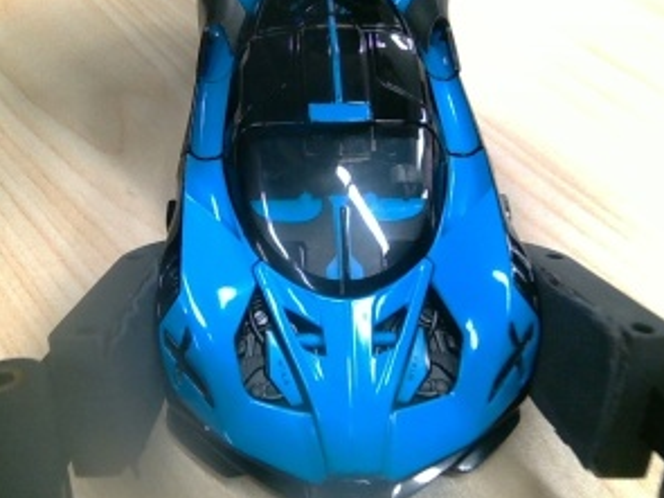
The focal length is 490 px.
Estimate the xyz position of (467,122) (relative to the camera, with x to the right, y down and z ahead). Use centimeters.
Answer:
(2.5, -2.4, 9.4)

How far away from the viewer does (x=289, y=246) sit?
0.077 meters

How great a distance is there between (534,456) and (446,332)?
0.041m

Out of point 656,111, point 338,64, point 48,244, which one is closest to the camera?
point 338,64

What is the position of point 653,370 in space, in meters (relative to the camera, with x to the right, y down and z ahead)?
(0.041, 0.016, 0.066)

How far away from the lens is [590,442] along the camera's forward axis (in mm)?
71

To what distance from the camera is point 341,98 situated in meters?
0.083

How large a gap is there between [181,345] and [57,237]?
0.212 ft

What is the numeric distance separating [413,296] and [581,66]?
120 millimetres

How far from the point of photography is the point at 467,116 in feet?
0.311

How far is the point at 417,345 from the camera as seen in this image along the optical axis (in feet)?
0.244

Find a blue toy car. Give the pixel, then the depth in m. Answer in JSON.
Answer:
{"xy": [341, 235], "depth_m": 0.078}

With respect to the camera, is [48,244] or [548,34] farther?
[548,34]

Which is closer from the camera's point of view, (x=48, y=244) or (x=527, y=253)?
(x=527, y=253)

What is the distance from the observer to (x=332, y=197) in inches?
3.14

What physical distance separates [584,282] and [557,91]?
92 mm

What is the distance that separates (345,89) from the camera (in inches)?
3.32

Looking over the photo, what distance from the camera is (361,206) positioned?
0.262 feet
